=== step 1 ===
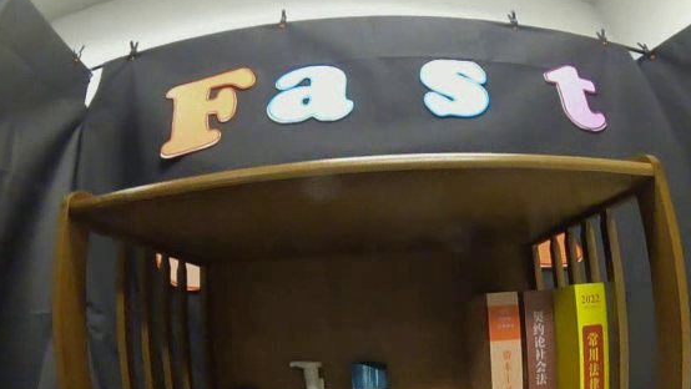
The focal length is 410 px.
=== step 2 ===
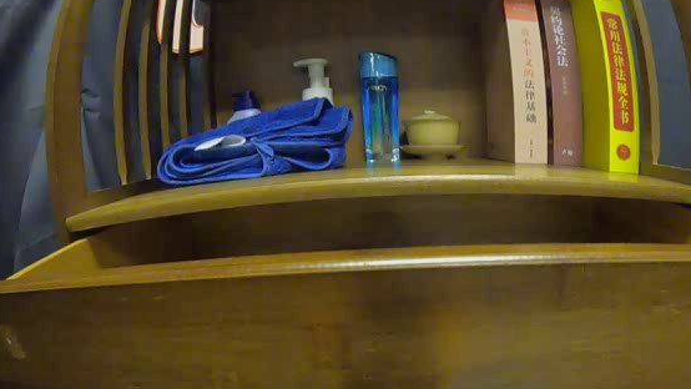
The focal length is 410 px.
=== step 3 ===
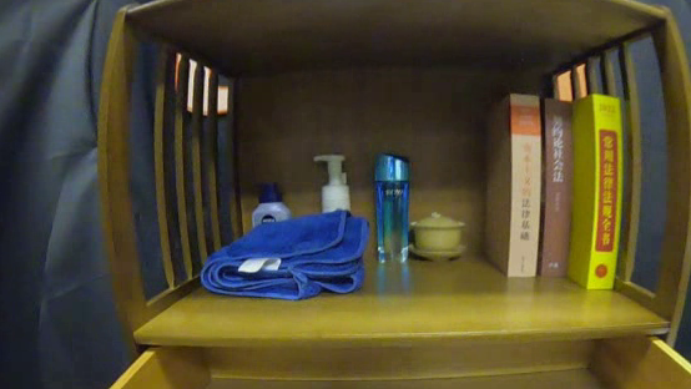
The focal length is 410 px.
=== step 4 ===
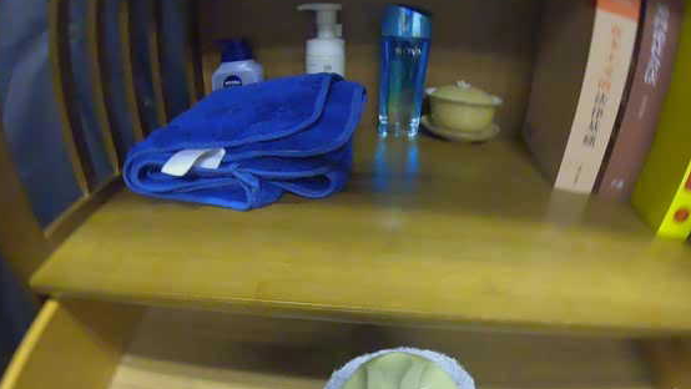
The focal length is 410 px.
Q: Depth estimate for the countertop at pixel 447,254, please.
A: approx. 9.8 inches
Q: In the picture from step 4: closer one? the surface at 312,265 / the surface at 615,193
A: the surface at 312,265
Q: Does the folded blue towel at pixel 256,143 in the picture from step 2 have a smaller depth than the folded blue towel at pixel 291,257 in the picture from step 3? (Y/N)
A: Y
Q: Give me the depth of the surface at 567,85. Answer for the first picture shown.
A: approx. 41.4 inches
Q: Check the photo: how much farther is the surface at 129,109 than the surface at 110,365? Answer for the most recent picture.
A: approx. 3.0 inches
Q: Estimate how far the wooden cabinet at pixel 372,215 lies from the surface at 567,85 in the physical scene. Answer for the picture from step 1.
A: approx. 37.7 inches
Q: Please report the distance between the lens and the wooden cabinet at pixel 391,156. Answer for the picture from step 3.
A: approx. 24.5 inches
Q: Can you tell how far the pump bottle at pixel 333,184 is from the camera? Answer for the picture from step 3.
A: approx. 25.9 inches
